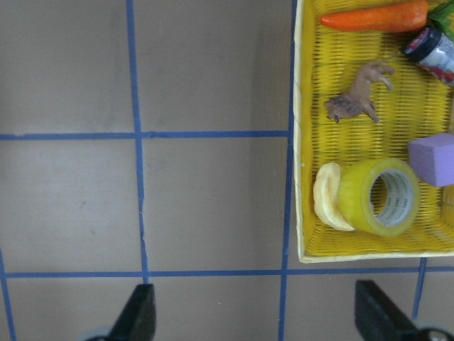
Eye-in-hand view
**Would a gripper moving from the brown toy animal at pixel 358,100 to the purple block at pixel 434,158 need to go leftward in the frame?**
no

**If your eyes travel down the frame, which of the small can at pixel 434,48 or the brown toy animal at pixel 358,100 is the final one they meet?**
the brown toy animal

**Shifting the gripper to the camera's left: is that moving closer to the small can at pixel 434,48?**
no

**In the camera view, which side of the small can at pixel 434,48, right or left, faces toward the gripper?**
left

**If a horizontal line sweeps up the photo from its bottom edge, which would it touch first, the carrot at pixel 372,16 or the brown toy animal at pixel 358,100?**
the brown toy animal

